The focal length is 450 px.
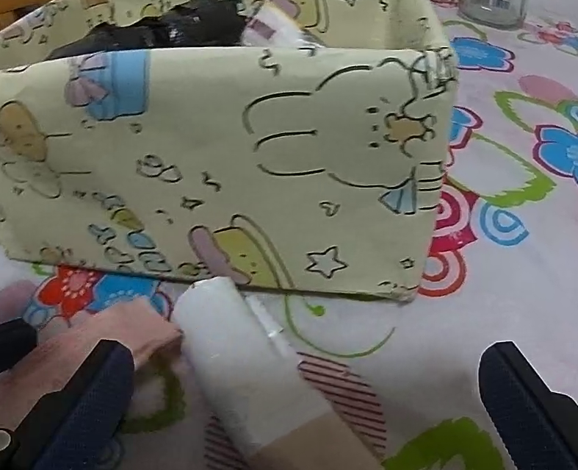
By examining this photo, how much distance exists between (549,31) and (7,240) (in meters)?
0.56

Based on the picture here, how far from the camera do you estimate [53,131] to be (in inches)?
5.00

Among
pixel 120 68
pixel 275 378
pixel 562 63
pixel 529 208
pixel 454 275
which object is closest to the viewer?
pixel 120 68

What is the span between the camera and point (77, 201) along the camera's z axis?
0.15 m

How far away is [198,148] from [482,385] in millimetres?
104

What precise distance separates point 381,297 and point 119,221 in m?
0.10

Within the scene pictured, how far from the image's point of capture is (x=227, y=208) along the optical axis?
0.467 ft

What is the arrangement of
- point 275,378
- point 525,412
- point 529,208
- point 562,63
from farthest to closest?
point 562,63
point 529,208
point 275,378
point 525,412

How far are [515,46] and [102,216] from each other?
15.94 inches

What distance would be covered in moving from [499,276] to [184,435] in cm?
13.8

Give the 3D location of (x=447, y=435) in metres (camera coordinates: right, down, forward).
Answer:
(0.051, 0.065, 0.130)

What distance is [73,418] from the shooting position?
0.266 ft

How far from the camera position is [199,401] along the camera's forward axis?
14.5 cm

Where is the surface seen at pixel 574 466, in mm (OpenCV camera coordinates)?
(51, 42, 61)

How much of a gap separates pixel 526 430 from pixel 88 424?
0.10 meters

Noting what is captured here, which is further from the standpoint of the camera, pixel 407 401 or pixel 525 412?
pixel 407 401

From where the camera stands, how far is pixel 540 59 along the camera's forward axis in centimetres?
35.4

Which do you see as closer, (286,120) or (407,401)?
(286,120)

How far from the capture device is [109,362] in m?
0.10

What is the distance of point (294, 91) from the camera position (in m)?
0.11

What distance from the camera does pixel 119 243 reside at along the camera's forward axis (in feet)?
0.55

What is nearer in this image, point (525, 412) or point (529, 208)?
point (525, 412)

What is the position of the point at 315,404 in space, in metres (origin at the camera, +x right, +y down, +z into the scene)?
(0.008, 0.051, 0.129)
